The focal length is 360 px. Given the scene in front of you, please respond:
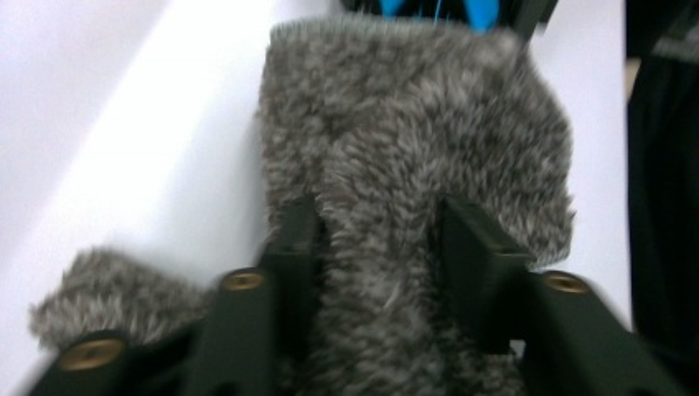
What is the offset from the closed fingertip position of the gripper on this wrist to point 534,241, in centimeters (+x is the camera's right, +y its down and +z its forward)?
(5.1, 0.7, 0.3)

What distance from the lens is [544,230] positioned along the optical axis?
0.116 m

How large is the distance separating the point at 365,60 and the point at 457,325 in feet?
0.277

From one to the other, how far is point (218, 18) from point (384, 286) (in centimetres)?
16.2

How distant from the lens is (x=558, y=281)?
0.224 ft

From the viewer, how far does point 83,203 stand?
146 mm

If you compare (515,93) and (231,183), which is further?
(231,183)

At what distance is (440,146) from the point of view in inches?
3.94

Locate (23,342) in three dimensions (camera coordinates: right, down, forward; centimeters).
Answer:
(-11.7, 5.2, 12.8)

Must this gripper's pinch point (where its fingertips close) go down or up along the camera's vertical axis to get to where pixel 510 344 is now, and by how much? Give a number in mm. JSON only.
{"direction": "down", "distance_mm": 24}

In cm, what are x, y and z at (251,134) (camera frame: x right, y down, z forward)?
(-4.4, -2.8, 16.0)

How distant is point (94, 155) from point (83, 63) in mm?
49

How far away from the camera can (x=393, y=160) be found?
9.6 centimetres

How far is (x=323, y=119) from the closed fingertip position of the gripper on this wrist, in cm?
3.7

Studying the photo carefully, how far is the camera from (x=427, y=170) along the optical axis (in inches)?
3.86

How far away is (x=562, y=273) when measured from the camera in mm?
71

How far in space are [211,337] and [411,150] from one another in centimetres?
6.6

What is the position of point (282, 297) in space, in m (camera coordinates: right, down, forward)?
(-0.014, 0.021, 0.075)

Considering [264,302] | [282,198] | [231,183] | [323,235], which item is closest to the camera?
[264,302]

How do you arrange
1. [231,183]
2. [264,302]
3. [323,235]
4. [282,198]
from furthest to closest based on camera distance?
[231,183] > [282,198] > [323,235] > [264,302]

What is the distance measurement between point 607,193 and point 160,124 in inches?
7.98

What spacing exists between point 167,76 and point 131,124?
0.028 meters

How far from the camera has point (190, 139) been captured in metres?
0.157

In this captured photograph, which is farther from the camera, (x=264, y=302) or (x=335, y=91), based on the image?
(x=335, y=91)

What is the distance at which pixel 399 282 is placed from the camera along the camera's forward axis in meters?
0.088

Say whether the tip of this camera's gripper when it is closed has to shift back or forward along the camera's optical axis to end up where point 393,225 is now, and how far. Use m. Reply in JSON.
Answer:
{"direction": "back", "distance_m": 0.021}
